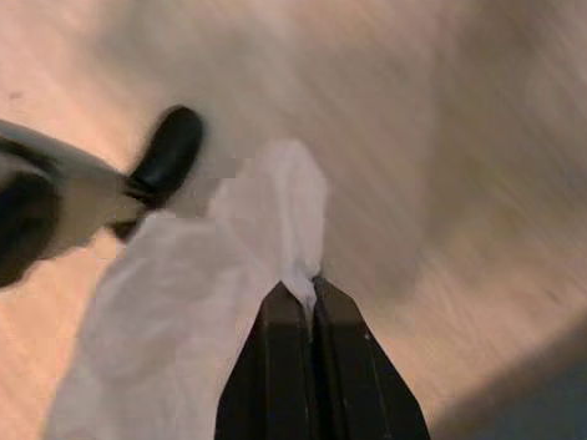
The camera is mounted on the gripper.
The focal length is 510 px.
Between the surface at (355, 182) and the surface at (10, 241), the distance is 391 millimetres.
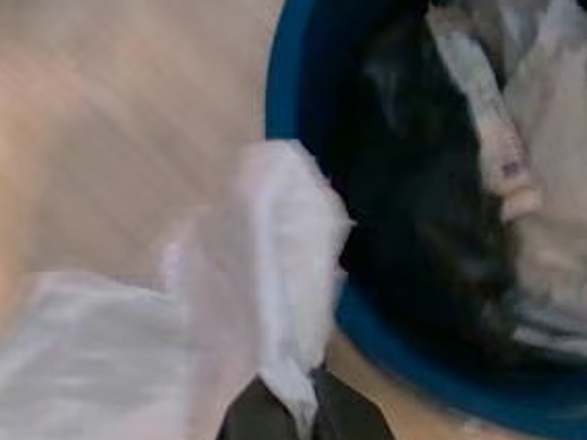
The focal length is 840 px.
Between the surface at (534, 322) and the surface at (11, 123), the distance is 426 millimetres.
